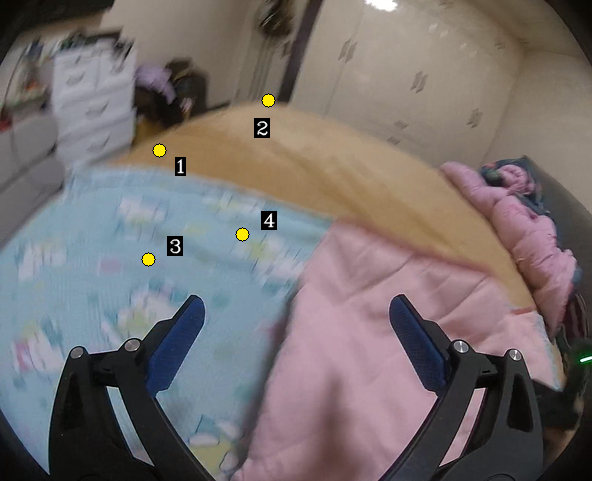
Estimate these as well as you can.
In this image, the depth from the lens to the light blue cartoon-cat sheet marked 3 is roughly 25.7 cm.
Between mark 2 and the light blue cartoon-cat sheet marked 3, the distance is 271.7 cm.
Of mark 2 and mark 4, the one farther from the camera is mark 2.
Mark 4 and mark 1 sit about 36.3 cm from each other.
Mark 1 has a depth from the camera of 47.5 cm.
